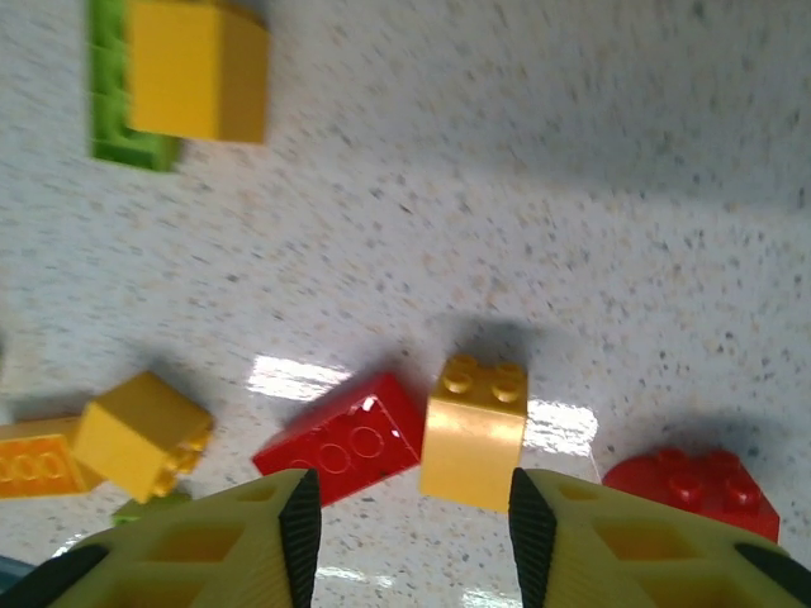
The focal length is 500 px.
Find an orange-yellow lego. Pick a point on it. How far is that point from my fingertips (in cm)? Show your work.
Where the fingertips would meet: pixel (414, 493), depth ≈ 9.3 cm
Orange-yellow lego: pixel (477, 404), depth ≈ 15.7 cm
Forward = object depth - fingertip depth = 15.7 - 9.3 = 6.4 cm
Right of the fingertips ≈ 2.1 cm
Down from the fingertips ≈ -0.4 cm
Total distance = sqrt(forward^2 + right^2 + down^2) = sqrt(6.4^2 + 2.1^2 + (-0.4)^2) = 6.7 cm
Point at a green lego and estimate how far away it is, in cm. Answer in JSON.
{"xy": [114, 142], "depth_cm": 18.5}
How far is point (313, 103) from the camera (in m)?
0.174
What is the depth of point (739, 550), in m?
0.060
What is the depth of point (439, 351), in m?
0.188
